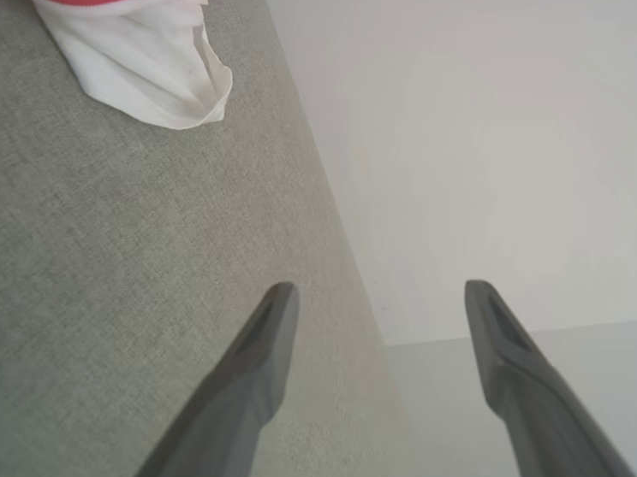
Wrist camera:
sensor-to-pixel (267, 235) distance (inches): 10.6
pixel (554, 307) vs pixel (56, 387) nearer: pixel (56, 387)
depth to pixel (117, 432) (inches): 6.3
